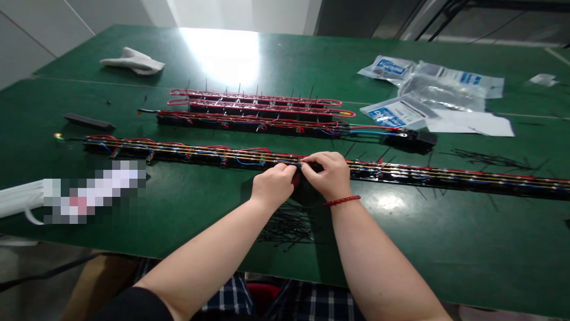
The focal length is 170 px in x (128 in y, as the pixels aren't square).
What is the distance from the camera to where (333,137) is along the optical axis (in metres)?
0.470

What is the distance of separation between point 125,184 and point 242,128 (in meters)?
0.339

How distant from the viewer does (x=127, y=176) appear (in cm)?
35.1

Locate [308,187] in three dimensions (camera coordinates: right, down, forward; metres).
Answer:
(0.048, 0.075, 0.358)

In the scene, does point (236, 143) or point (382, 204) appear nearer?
point (382, 204)

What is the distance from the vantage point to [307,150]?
1.408 ft

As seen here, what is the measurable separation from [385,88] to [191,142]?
70.0 cm

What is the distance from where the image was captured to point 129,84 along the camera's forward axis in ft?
1.788

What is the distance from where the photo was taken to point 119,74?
578mm

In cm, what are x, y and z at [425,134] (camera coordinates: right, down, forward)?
(33.0, -8.1, 44.7)

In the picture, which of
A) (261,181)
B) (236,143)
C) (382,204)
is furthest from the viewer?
(236,143)

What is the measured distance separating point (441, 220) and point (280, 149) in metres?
0.375

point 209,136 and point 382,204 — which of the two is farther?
point 209,136

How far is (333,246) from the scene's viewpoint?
11.99 inches

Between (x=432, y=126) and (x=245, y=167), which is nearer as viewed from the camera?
(x=245, y=167)

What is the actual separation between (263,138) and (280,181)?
7.93 inches

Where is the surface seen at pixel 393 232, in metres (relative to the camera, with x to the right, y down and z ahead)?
(0.203, 0.181, 0.335)

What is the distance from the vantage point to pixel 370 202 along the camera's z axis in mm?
366

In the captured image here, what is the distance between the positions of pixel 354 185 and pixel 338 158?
0.114 metres

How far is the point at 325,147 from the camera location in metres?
0.445

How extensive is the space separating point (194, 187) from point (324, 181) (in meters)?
0.273

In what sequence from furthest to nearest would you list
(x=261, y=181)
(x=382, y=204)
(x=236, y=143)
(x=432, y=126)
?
(x=432, y=126), (x=236, y=143), (x=382, y=204), (x=261, y=181)

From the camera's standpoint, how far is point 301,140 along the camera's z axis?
45.6 cm
